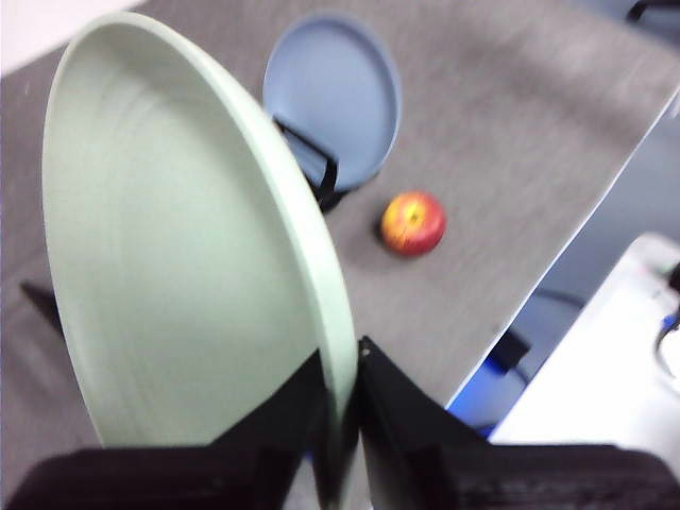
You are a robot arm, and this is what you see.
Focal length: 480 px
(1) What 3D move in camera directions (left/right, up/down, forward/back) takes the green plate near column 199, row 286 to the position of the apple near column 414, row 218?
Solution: 12.8 centimetres to the right; 5.2 centimetres up; 33.9 centimetres forward.
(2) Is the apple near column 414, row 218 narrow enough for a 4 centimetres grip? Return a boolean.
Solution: False
